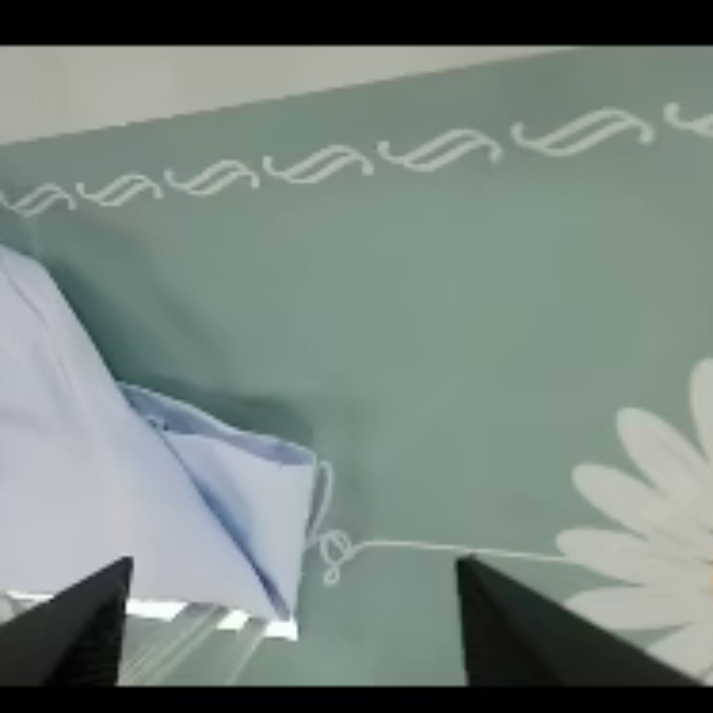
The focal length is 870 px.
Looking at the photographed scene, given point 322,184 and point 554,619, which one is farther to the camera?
point 322,184

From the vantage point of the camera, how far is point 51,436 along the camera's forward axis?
0.306 meters

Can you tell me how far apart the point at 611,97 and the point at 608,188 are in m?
0.020

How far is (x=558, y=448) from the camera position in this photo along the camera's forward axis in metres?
0.237

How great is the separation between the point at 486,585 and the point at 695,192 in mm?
101

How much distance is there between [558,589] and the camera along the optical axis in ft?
0.816

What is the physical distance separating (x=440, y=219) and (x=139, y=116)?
9.9cm

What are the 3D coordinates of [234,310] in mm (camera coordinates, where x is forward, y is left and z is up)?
(266, 37, 14)

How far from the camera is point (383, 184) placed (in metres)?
0.236

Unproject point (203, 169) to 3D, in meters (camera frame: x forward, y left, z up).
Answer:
(0.257, 0.045, 0.055)

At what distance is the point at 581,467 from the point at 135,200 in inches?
6.03

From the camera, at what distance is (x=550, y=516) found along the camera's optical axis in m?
0.243

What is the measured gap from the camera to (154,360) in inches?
11.17

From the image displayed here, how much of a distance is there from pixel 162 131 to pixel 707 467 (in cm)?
17.6

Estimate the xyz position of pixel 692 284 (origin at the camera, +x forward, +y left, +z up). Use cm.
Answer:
(21.2, -7.8, 1.7)

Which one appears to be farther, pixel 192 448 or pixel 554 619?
pixel 192 448

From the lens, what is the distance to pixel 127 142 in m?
0.266

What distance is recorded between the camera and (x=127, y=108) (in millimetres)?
263

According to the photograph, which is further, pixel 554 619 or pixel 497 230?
pixel 497 230

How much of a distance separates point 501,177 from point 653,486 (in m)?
0.088

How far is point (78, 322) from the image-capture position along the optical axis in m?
0.284
